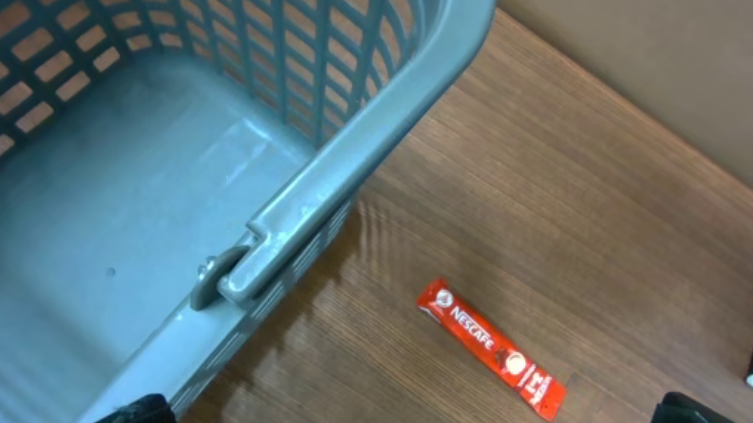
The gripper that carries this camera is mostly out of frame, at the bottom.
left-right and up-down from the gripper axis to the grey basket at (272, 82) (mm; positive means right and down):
(-112, -26)
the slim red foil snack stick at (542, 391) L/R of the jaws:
right
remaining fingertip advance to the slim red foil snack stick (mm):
253
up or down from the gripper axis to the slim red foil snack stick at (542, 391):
down
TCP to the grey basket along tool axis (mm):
324
